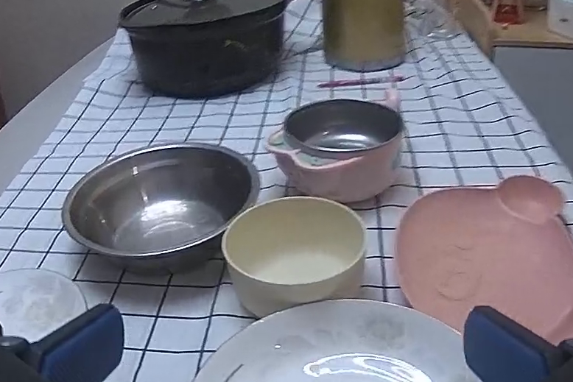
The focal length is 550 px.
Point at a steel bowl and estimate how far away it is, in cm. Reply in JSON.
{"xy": [330, 127], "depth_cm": 58.8}
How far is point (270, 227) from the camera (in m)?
0.46
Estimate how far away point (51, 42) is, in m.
1.26
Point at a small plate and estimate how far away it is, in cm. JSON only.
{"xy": [32, 303], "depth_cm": 43.3}
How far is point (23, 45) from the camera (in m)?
1.27
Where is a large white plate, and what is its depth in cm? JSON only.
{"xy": [354, 380], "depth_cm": 36.2}
